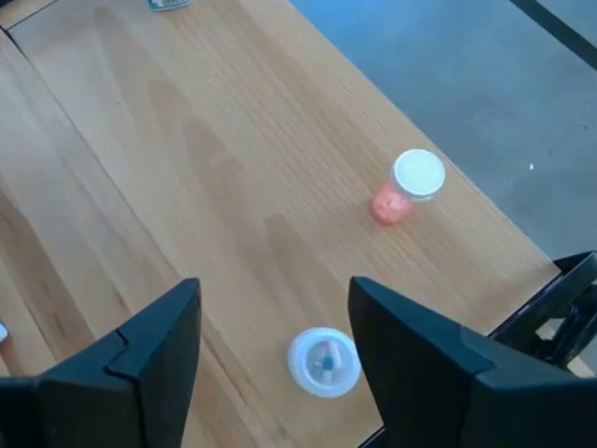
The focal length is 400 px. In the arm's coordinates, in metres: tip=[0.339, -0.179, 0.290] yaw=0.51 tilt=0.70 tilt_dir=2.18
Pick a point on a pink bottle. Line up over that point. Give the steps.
Pink bottle: pixel (413, 186)
Where the gripper would land: (279, 333)
Offset right in the picture ≈ 0.071 m
Offset up in the picture ≈ 0.069 m
Picture right, in the arm's axes = (cos(yaw), sin(yaw)) = (cos(0.51), sin(0.51)) = (0.873, 0.488)
Picture up, in the arm's axes = (-sin(yaw), cos(yaw)) = (-0.488, 0.873)
Move = offset right × picture right + offset up × picture up = 0.071 × (0.873, 0.488) + 0.069 × (-0.488, 0.873) = (0.028, 0.095) m
New position = tip + move = (0.339, -0.179) + (0.028, 0.095) = (0.367, -0.084) m
Length of the move = √(0.028² + 0.095²) = 0.099 m
Lined up to begin with (within 0.02 m)? 0.099 ≥ 0.02, so no
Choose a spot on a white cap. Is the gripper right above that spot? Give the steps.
White cap: pixel (325, 366)
Where the gripper would land: (279, 333)
Offset right in the picture ≈ 0.020 m
Offset up in the picture ≈ -0.019 m
Picture right, in the arm's axes = (cos(yaw), sin(yaw)) = (cos(0.51), sin(0.51)) = (0.873, 0.488)
Picture up, in the arm's axes = (-sin(yaw), cos(yaw)) = (-0.488, 0.873)
Move = offset right × picture right + offset up × picture up = 0.020 × (0.873, 0.488) + (-0.019) × (-0.488, 0.873) = (0.027, -0.007) m
New position = tip + move = (0.339, -0.179) + (0.027, -0.007) = (0.366, -0.186) m
Length of the move = √(0.027² + (-0.007)²) = 0.028 m
Lined up (within 0.02 m)? 0.028 ≥ 0.02, so no
